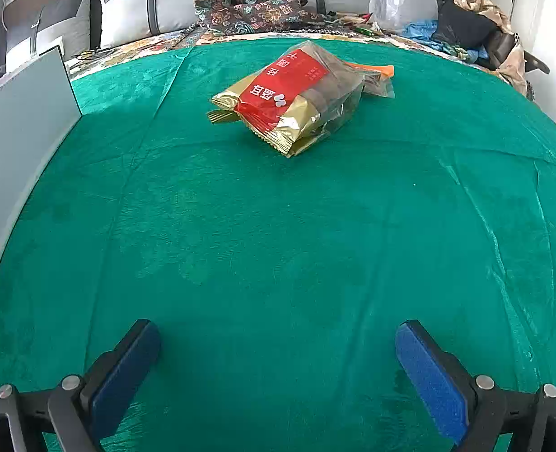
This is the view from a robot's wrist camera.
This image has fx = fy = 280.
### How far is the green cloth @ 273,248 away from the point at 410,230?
3.1 inches.

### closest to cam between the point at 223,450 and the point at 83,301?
The point at 223,450.

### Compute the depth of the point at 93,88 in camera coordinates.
12.5 inches.

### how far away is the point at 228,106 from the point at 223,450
7.4 inches.

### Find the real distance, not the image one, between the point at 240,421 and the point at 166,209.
4.7 inches.

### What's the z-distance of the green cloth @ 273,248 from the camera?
5.4 inches.

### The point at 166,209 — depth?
6.1 inches.

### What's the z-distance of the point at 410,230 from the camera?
5.7 inches.

